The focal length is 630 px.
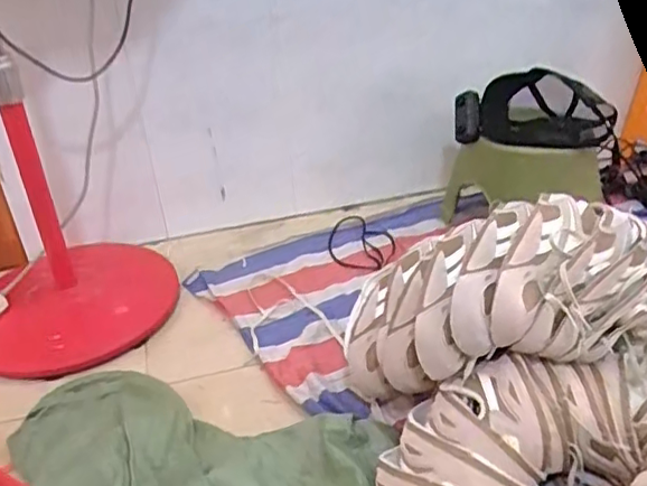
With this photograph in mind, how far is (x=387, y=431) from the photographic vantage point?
2.782 feet

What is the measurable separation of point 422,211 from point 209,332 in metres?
0.585

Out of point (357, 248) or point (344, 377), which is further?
point (357, 248)

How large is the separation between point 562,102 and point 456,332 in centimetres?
69.2

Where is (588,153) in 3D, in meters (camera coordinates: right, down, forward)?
(0.507, -0.170, 1.211)

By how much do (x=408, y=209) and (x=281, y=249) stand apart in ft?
1.031

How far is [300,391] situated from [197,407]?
0.180m

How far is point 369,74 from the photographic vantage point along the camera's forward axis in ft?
4.429

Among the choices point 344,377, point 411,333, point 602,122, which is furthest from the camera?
point 602,122

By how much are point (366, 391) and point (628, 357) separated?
0.371 metres

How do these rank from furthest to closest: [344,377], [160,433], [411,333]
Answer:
[344,377] → [160,433] → [411,333]

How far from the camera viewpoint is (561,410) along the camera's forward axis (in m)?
0.754

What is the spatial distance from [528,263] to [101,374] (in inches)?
29.81

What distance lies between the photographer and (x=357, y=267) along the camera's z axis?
53.64 inches

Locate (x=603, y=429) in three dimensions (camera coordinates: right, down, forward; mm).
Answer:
(333, 222, 752)

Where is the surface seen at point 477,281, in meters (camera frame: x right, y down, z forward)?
(0.179, 0.045, 0.735)

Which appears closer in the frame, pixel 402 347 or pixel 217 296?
pixel 402 347

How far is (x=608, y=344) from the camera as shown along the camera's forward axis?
802 millimetres

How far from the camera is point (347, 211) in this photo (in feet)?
4.933

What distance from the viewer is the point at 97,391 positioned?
1.074 m

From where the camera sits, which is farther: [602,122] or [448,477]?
[602,122]

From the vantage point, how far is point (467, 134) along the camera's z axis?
50.40 inches

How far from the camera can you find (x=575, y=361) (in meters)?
0.799
